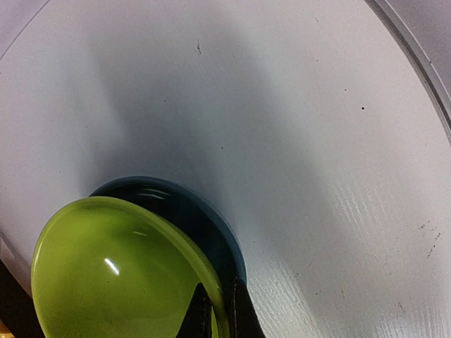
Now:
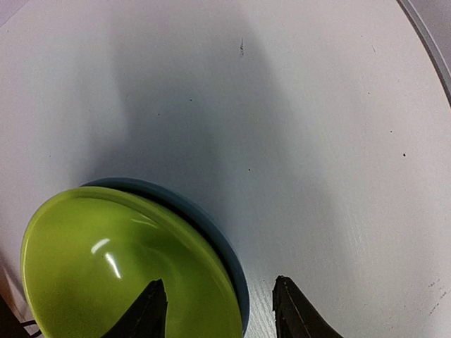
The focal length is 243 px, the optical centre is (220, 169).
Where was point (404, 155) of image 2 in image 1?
[362, 108]
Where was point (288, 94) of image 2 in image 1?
[244, 76]
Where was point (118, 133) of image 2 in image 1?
[111, 137]
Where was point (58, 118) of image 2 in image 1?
[60, 136]
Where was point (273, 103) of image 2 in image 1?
[232, 87]
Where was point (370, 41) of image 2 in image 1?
[312, 14]
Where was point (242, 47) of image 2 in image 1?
[198, 47]
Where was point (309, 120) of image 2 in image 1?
[265, 94]
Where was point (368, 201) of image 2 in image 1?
[333, 154]
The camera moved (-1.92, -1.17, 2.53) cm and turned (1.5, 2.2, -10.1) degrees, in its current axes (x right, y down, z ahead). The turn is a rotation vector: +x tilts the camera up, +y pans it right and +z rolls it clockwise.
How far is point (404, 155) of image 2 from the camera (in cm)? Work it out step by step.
Match in image 1: (362, 108)
Lens distortion: too large to triangulate
Depth by eye ≈ 12.4 cm
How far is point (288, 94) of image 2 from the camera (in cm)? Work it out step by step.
Match in image 1: (244, 76)
Lens distortion: too large to triangulate
Depth by eye ≈ 13.3 cm
